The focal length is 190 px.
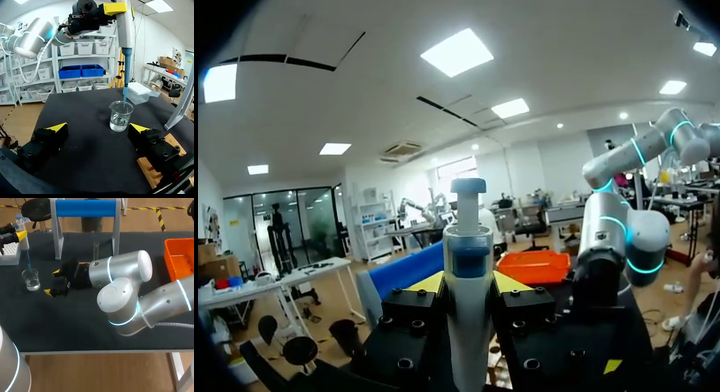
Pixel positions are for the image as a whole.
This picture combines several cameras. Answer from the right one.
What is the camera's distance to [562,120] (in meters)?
3.565

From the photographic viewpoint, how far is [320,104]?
5.704 ft

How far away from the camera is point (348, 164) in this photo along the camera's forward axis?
4.392 metres

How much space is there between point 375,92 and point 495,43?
5.072 ft

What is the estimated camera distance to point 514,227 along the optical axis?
394.2cm

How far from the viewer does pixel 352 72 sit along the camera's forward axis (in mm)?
1442

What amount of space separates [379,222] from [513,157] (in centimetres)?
415.8

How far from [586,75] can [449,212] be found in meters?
3.011

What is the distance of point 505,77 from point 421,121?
65.51 inches

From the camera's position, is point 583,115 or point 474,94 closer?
point 474,94

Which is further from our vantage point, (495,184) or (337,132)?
(495,184)

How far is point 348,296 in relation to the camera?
7.072 ft

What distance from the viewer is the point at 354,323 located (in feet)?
3.819

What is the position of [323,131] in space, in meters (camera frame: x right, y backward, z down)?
(-2.260, -2.409, -1.096)

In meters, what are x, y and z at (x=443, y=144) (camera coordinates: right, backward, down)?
(-0.402, -4.701, -1.318)

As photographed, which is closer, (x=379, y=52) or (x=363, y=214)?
(x=379, y=52)

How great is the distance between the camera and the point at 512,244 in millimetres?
3756
